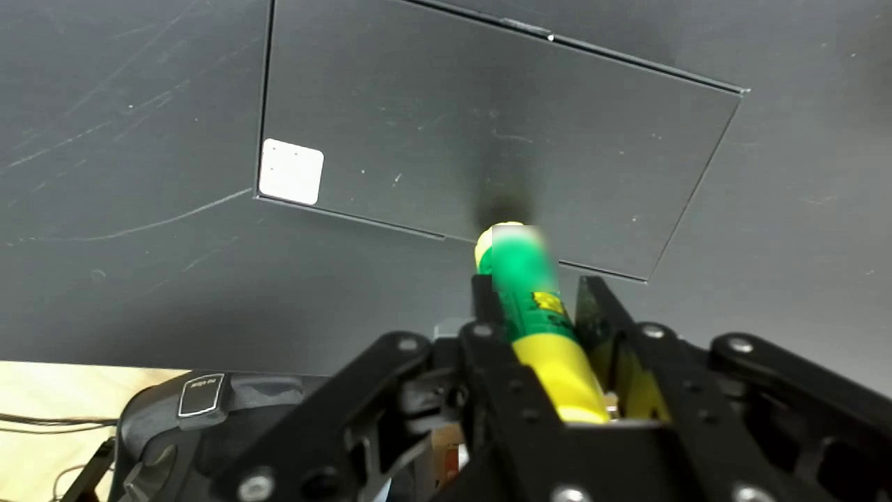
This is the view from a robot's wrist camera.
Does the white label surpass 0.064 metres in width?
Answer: No
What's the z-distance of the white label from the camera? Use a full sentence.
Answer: In this image, the depth of the white label is roughly 0.226 metres.
